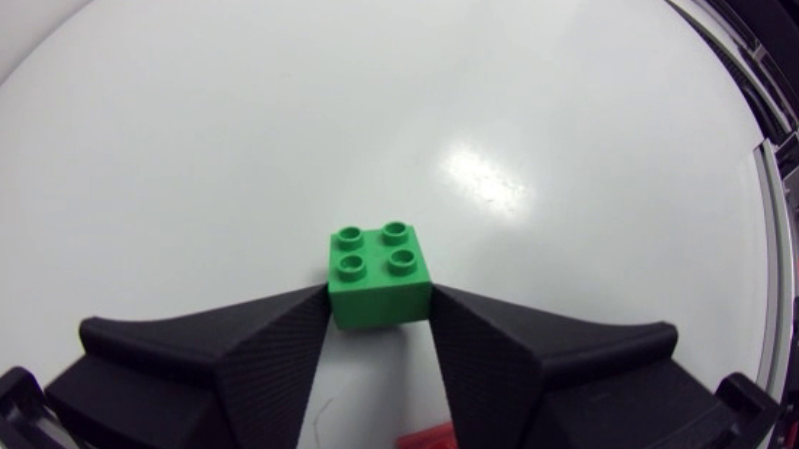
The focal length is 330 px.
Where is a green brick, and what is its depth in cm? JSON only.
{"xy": [380, 277], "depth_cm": 9.8}
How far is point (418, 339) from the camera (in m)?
0.120
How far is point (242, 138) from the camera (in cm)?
15.7
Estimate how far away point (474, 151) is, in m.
0.162
